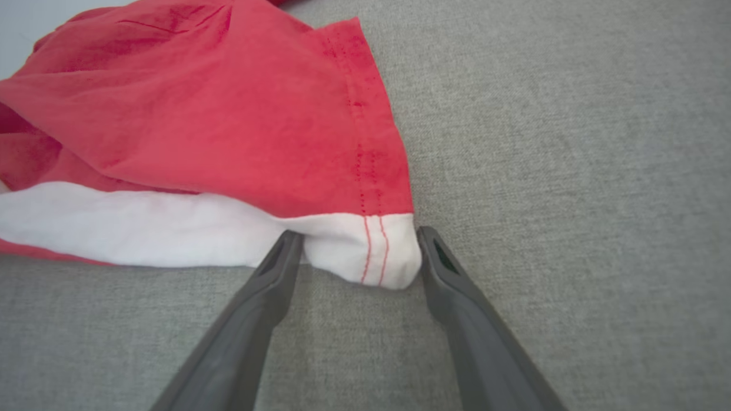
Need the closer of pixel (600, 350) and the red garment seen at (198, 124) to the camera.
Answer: pixel (600, 350)
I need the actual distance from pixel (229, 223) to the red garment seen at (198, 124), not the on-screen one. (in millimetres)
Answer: 57
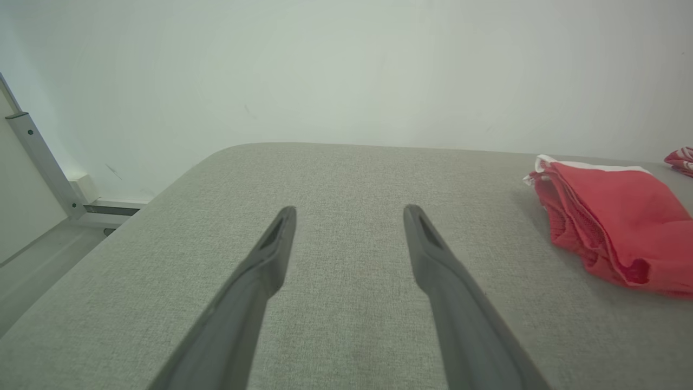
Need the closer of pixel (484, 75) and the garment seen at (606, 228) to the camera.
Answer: garment seen at (606, 228)
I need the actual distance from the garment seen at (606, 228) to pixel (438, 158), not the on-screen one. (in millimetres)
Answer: 248
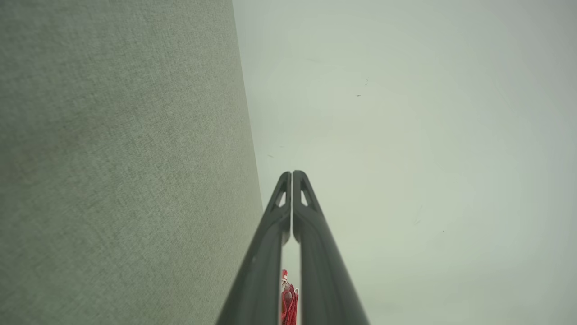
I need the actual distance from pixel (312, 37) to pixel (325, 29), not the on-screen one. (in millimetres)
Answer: 31
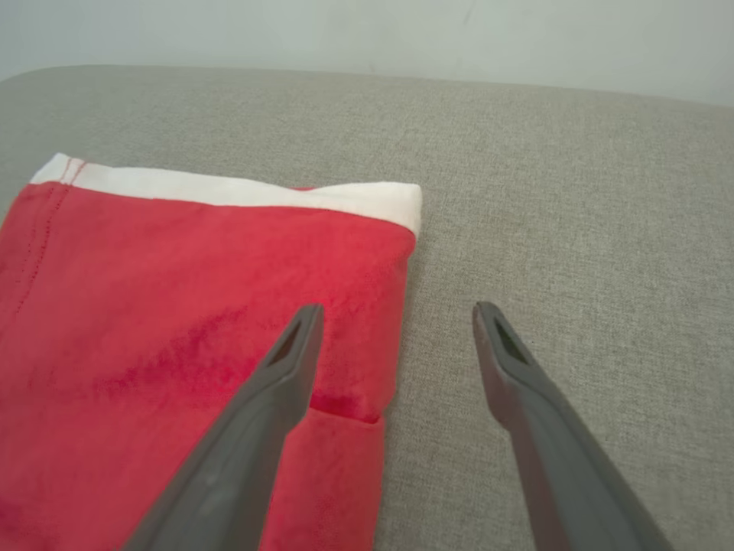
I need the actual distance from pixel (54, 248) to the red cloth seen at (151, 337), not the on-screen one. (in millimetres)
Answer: 57
